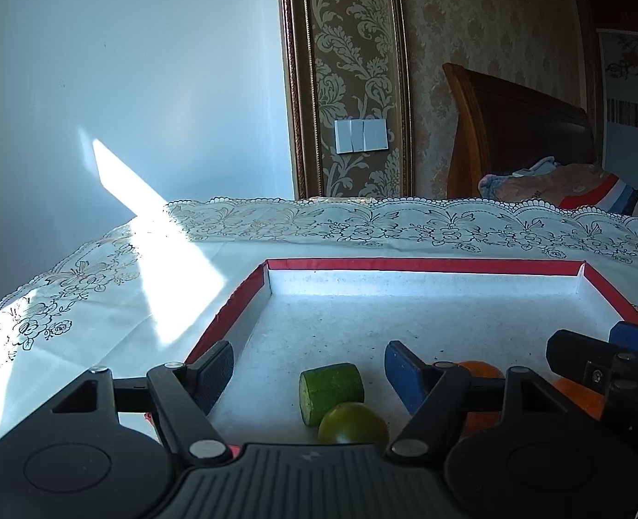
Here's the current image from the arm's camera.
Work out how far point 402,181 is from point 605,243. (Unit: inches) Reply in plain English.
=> The straight-line distance between point 402,181 and point 605,243 is 27.4 inches.
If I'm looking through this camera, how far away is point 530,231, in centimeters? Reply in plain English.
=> The camera sees point 530,231 at a depth of 43.6 centimeters.
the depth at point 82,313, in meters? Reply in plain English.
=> The z-distance from the camera to point 82,313 is 0.292 meters.
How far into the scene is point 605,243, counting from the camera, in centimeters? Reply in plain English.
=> Looking through the camera, point 605,243 is about 38.3 centimeters away.
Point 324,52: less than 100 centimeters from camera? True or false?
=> True.
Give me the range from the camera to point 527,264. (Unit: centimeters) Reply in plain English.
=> Point 527,264 is at a depth of 27.6 centimeters.
